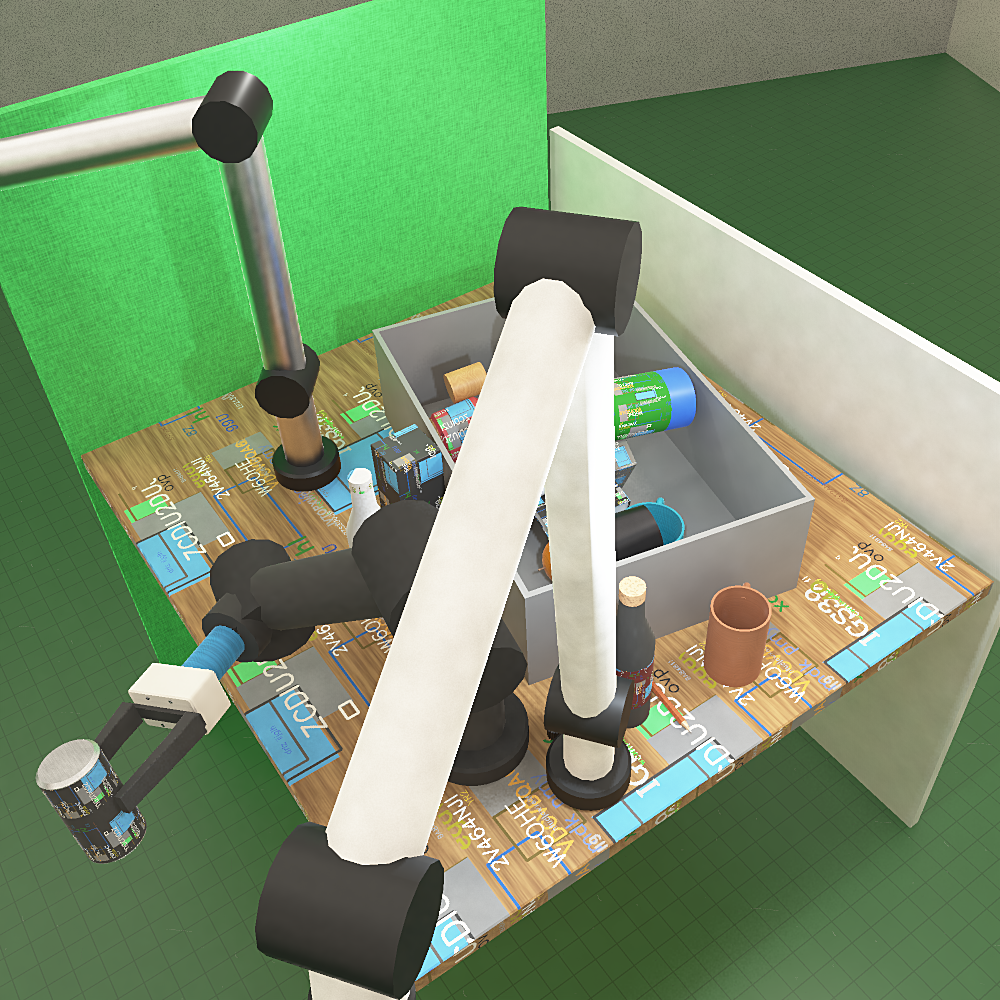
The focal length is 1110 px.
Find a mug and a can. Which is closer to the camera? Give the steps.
Mug: pixel (733, 646), depth ≈ 135.1 cm
Can: pixel (90, 801), depth ≈ 110.0 cm
Compare the depths: 110.0 < 135.1
Closer: can
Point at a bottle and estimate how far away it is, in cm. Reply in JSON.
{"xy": [635, 647], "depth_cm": 126.6}
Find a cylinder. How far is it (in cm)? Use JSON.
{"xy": [465, 382], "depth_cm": 168.4}
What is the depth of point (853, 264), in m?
3.304
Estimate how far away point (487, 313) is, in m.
1.765
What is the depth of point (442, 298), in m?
2.049
